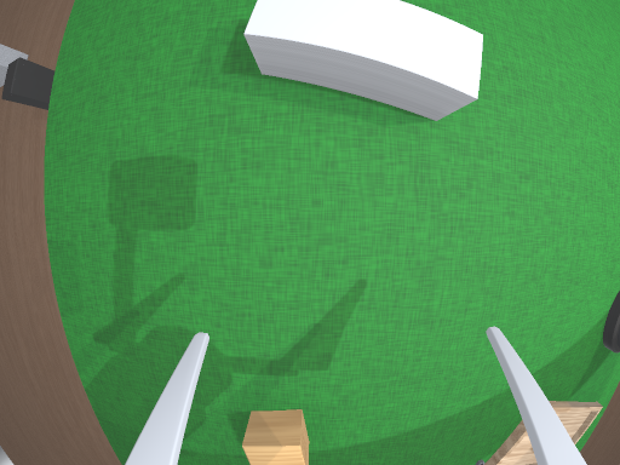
What is the direct line distance between the block at (x=369, y=51) and the cube at (x=276, y=438), in inches? -> 9.8
What is the direct line distance between the spot at pixel (x=494, y=41) and the tray at (x=568, y=420), in inches? -> 17.9
What is the direct line distance between the spot at pixel (x=290, y=185) and the spot at pixel (x=253, y=224), in inches? -> 1.3
What is the direct line distance between the spot at pixel (x=256, y=235) and the spot at pixel (x=269, y=57), in inches? -> 4.3
What is the direct line distance between the spot at pixel (x=461, y=245) and the spot at pixel (x=424, y=97), in inches? -> 4.1
